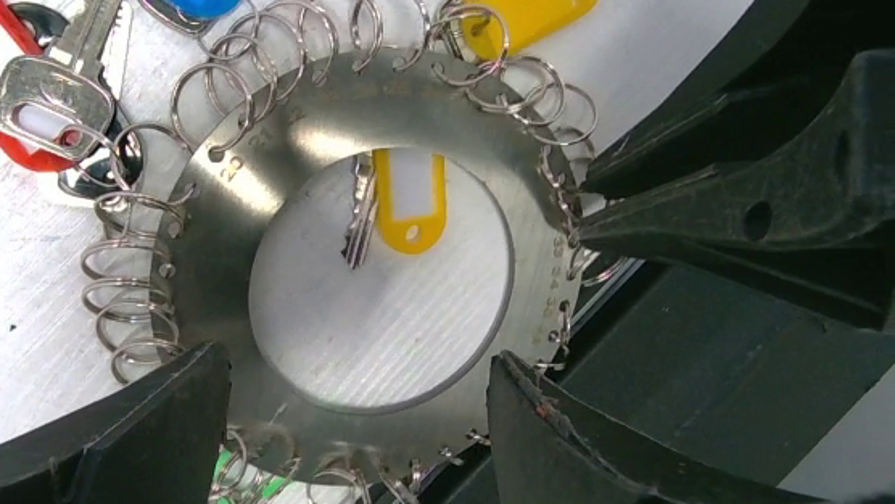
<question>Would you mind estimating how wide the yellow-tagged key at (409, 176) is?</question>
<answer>~2.1 cm.</answer>
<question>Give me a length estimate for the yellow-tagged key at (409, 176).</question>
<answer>~3.1 cm.</answer>
